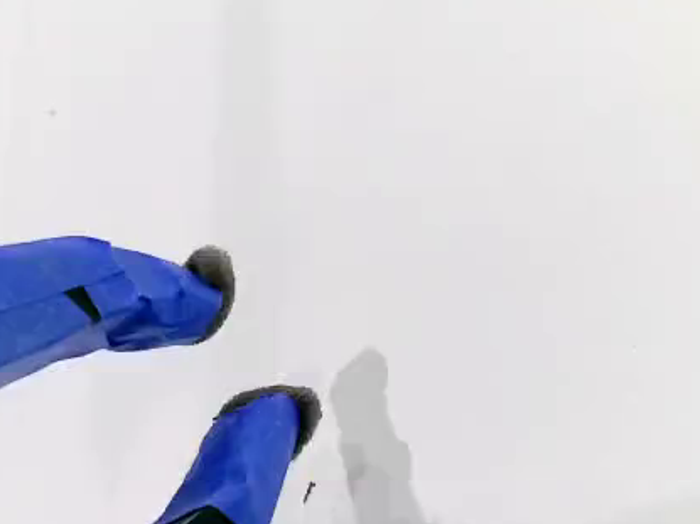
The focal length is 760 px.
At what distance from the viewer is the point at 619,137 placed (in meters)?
0.133

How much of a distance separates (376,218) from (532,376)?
0.057 meters

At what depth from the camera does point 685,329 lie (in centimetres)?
11.7

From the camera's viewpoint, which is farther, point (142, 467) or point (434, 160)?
point (142, 467)

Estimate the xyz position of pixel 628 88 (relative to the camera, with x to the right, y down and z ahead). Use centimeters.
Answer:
(4.7, -2.9, 13.3)

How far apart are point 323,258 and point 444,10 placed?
6.3 centimetres

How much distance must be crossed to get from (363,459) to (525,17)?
0.316 feet

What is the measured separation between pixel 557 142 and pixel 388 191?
4.4 cm

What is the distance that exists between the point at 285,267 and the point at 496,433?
8.1 cm

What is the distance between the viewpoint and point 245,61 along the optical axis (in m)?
0.237

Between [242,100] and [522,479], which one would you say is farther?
[242,100]

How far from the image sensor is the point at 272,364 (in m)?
0.196

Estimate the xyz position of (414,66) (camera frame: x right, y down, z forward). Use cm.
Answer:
(1.5, -4.4, 17.7)

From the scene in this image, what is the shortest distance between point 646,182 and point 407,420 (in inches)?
2.57

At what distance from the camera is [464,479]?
5.59 inches

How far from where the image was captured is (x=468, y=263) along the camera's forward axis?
15.4cm

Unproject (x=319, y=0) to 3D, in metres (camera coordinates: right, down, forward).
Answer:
(-0.008, -0.070, 0.211)

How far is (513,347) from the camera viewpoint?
0.141m

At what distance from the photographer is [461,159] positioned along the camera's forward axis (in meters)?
0.161

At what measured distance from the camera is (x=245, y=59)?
0.779 ft
